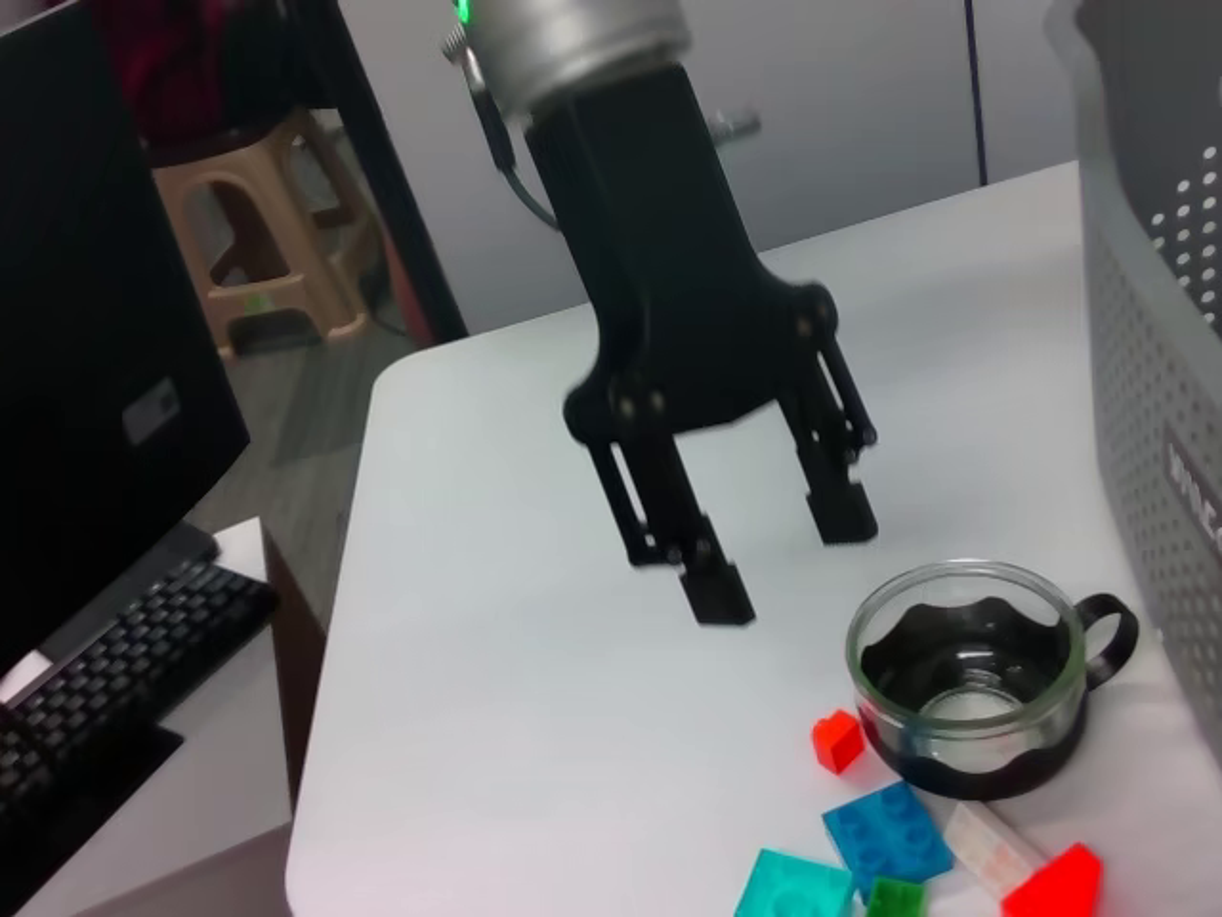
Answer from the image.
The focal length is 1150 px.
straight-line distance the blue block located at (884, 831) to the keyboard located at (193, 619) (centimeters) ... 64.7
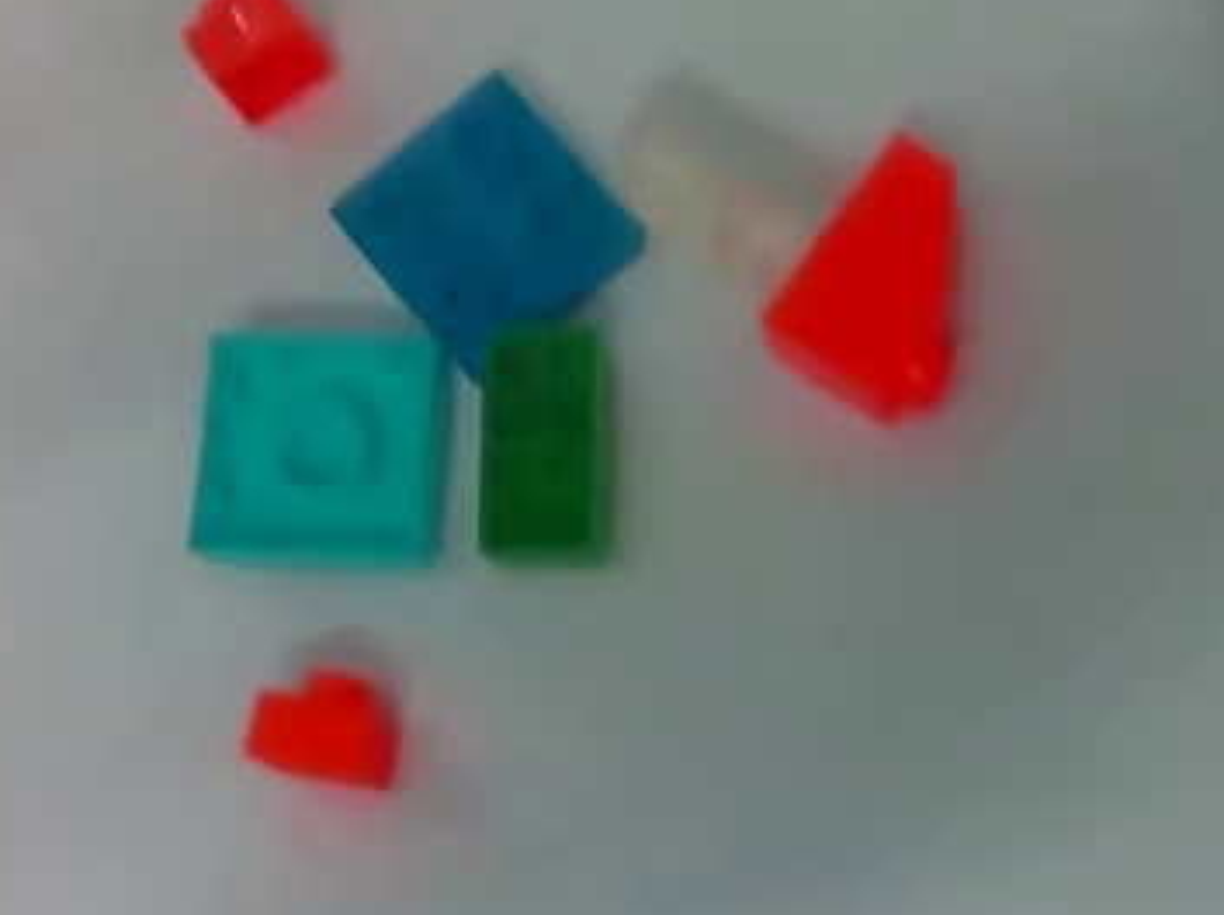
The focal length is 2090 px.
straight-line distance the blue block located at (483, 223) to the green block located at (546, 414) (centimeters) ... 3.1
